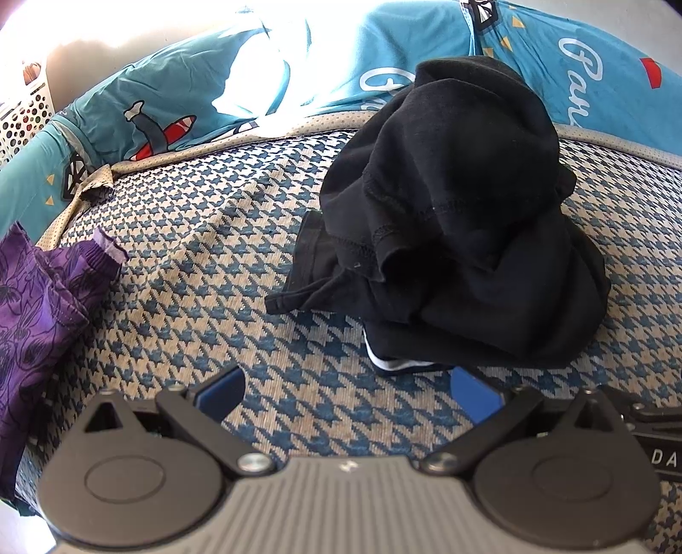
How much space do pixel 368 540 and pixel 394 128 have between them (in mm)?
172

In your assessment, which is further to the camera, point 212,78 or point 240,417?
point 212,78

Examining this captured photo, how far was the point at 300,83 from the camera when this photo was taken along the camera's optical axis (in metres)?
0.355

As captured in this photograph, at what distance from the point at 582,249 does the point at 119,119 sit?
642 mm

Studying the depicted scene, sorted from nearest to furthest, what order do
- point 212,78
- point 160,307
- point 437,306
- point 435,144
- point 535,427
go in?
1. point 535,427
2. point 435,144
3. point 437,306
4. point 160,307
5. point 212,78

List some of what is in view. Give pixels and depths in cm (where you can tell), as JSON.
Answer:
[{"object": "purple floral-print garment", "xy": [39, 298]}, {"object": "blue-and-cream houndstooth mattress cover", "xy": [213, 256], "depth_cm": 27.4}, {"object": "white perforated basket", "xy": [24, 115]}, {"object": "teal bedsheet", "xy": [179, 102], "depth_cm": 37.0}, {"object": "crumpled black garment", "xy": [460, 239]}]

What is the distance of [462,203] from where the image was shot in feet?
0.466

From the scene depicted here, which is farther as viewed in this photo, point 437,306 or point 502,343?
point 437,306

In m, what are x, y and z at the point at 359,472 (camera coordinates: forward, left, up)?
(0.057, -0.002, -0.036)

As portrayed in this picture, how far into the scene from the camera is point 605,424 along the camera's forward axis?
0.063 meters

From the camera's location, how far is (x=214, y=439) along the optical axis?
6.6 cm

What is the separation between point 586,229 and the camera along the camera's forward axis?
0.785ft

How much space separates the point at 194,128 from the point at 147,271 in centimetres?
26.4

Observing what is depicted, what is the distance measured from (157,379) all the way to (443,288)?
219 mm

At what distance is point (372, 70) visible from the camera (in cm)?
33.6

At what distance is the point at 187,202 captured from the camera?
32.3cm

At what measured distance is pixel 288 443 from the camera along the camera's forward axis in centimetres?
17.8

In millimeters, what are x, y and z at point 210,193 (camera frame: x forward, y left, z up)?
(326, 157, 115)
